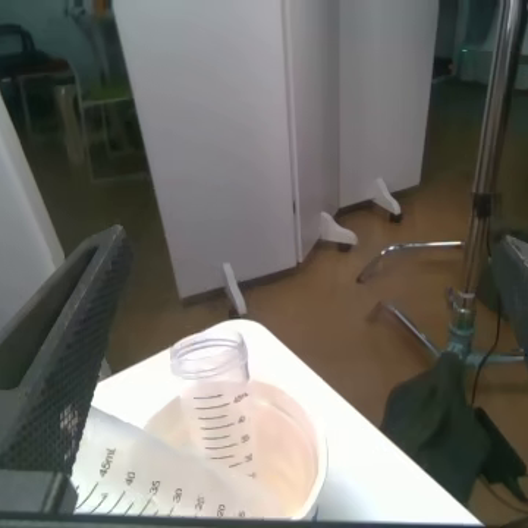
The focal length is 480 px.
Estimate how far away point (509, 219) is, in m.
1.82
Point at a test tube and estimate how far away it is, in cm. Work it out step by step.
Position in the image: (209, 354)
Opposite edges: (182, 407), (250, 401)
Apparent size = √((250 - 182)² + (407 - 401)²) = 68 px
Physical size ≈ 2.7 cm
Distance from the camera = focal length · physical size / apparent size = 480 · 2.7 / 68 = 19.1 cm
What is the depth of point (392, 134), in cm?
179.1
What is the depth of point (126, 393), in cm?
32.0
